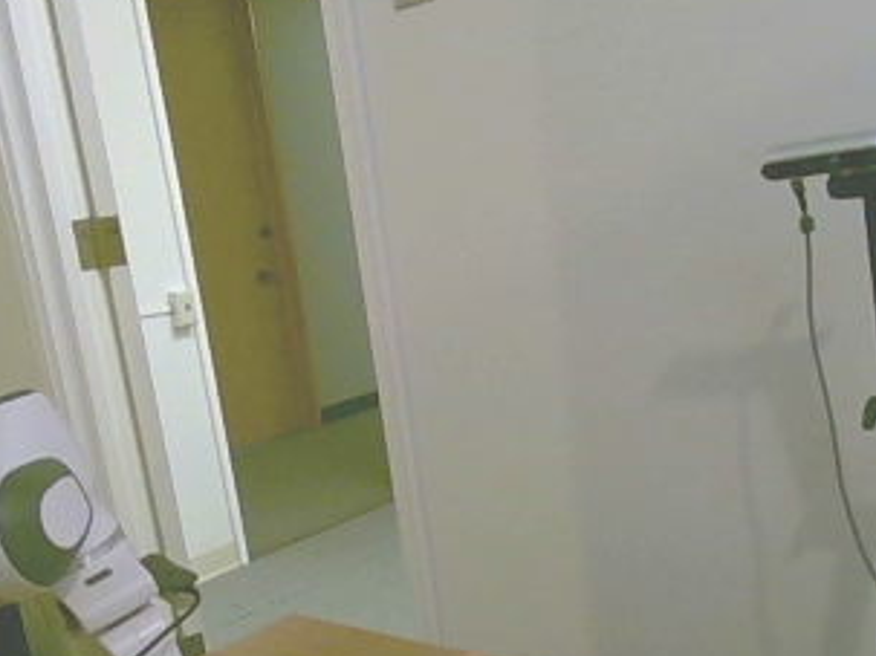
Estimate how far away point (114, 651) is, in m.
0.842
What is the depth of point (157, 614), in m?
0.862
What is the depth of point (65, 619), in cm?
87.0
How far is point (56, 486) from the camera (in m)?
0.801
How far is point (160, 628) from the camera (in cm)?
85.9
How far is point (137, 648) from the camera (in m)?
0.849
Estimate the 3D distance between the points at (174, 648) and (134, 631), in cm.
3.4
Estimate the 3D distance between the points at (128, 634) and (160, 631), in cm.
2.4
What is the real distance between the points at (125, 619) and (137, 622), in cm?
1.0
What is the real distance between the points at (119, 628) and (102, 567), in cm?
5.4
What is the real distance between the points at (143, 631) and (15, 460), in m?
0.158
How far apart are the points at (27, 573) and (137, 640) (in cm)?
11.2
